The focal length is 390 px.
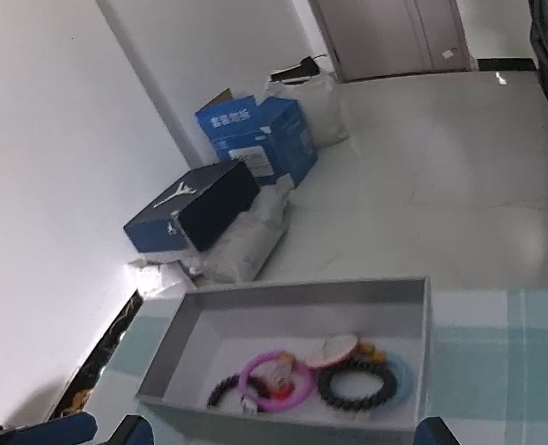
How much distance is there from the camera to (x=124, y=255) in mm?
1128

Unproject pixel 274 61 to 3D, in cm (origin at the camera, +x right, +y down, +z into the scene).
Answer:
(0.0, -84.1, 189.6)

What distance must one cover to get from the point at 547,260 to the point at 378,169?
0.69 m

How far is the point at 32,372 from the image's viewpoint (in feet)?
2.75

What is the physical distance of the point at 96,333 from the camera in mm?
1022

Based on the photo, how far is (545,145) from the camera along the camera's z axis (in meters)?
1.12

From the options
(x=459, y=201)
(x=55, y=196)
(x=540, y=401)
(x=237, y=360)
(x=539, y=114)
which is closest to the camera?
(x=540, y=401)

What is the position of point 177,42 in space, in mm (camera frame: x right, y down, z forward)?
(-361, -711, 1354)

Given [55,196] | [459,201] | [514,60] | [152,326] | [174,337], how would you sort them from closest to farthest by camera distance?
[174,337] → [152,326] → [55,196] → [459,201] → [514,60]

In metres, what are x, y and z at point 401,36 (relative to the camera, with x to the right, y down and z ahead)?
(0.719, -1.142, 2.037)

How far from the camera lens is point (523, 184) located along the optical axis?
3.263 ft

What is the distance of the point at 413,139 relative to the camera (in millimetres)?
1433

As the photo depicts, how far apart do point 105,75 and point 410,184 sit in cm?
101.5

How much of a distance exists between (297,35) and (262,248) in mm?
1580

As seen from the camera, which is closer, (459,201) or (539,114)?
(459,201)

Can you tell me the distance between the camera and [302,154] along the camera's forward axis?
1451 millimetres

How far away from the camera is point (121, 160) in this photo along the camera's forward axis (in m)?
1.13

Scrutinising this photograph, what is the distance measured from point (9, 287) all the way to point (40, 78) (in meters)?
0.57

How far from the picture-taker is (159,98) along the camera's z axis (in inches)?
50.64

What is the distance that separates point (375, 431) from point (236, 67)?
169.6 centimetres

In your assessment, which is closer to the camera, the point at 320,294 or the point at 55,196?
the point at 320,294

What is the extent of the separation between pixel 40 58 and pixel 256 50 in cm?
109.0

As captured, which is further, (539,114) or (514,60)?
(514,60)
